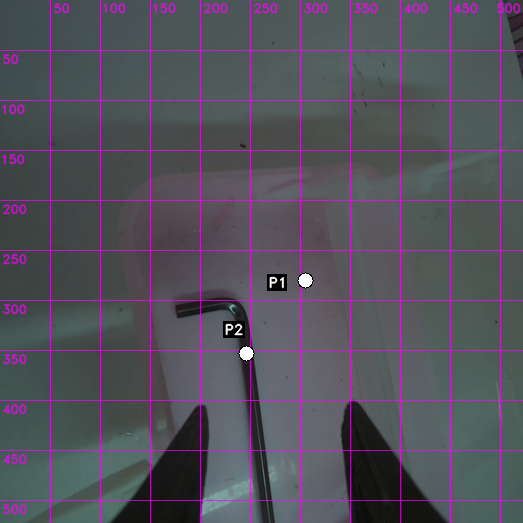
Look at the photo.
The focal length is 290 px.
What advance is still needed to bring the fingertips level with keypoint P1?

13.4 centimeters

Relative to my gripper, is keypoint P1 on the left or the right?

right

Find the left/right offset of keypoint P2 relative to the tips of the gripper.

left 1.7 centimeters

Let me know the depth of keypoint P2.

19.9 centimeters

